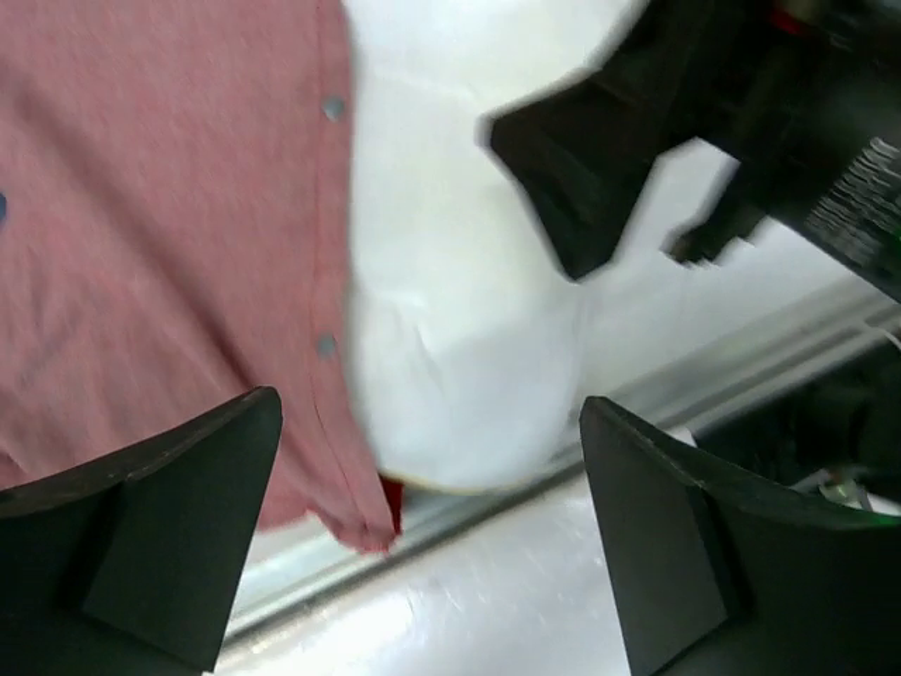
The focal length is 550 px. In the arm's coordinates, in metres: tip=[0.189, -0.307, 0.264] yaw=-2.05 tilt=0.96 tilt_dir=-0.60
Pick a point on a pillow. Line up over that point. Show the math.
Pillow: at (451, 324)
Spot straight below the gripper: (385, 390)
Error right in the picture ≈ 0.037 m
Error up in the picture ≈ 0.039 m
Picture right, in the arm's axes = (cos(yaw), sin(yaw)) = (cos(-2.05), sin(-2.05)) = (-0.461, -0.887)
Picture up, in the arm's axes = (-sin(yaw), cos(yaw)) = (0.887, -0.461)
Move = error right × picture right + error up × picture up = 0.037 × (-0.461, -0.887) + 0.039 × (0.887, -0.461) = (0.018, -0.051) m
Goal = tip + move = (0.189, -0.307) + (0.018, -0.051) = (0.207, -0.358) m
Distance to move = √(0.018² + (-0.051)²) = 0.054 m
Lined up to begin with (within 0.02 m)? 0.054 ≥ 0.02, so no
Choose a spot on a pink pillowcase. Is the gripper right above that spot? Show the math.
Pink pillowcase: at (169, 211)
Spot straight below the gripper: (385, 390)
Error right in the picture ≈ -0.118 m
Error up in the picture ≈ 0.095 m
Picture right, in the arm's axes = (cos(yaw), sin(yaw)) = (cos(-2.05), sin(-2.05)) = (-0.461, -0.887)
Picture up, in the arm's axes = (-sin(yaw), cos(yaw)) = (0.887, -0.461)
Move = error right × picture right + error up × picture up = -0.118 × (-0.461, -0.887) + 0.095 × (0.887, -0.461) = (0.139, 0.061) m
Goal = tip + move = (0.189, -0.307) + (0.139, 0.061) = (0.328, -0.246) m
Distance to move = √(0.139² + 0.061²) = 0.152 m
Lined up (within 0.02 m)? 0.152 ≥ 0.02, so no
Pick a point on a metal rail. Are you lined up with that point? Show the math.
Metal rail: at (676, 409)
Spot straight below the gripper: (385, 390)
Error right in the picture ≈ 0.232 m
Error up in the picture ≈ -0.015 m
Picture right, in the arm's axes = (cos(yaw), sin(yaw)) = (cos(-2.05), sin(-2.05)) = (-0.461, -0.887)
Picture up, in the arm's axes = (-sin(yaw), cos(yaw)) = (0.887, -0.461)
Move = error right × picture right + error up × picture up = 0.232 × (-0.461, -0.887) + (-0.015) × (0.887, -0.461) = (-0.120, -0.199) m
Goal = tip + move = (0.189, -0.307) + (-0.120, -0.199) = (0.069, -0.506) m
Distance to move = √((-0.120)² + (-0.199)²) = 0.232 m
Lined up (within 0.02 m)? 0.232 ≥ 0.02, so no
